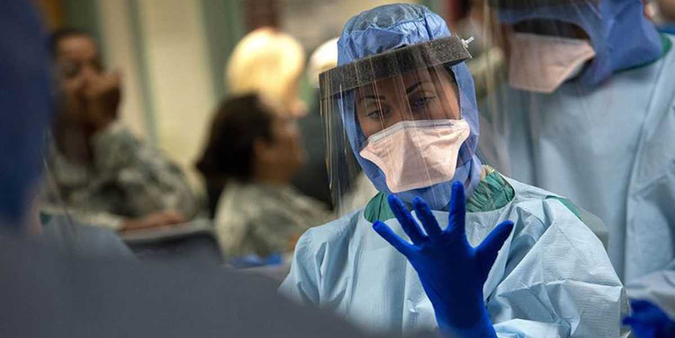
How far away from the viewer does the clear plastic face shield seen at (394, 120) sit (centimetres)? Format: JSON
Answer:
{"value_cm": 249.8}
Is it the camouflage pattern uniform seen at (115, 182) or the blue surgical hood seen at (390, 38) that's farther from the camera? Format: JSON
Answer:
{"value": "camouflage pattern uniform"}
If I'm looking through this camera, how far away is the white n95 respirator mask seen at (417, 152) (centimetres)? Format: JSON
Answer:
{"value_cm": 247.8}
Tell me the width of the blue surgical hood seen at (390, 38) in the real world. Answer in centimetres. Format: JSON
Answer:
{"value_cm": 20.1}
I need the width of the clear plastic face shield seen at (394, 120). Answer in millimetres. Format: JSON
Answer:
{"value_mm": 245}
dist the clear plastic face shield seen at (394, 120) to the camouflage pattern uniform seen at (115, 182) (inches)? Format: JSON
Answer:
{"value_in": 71.4}
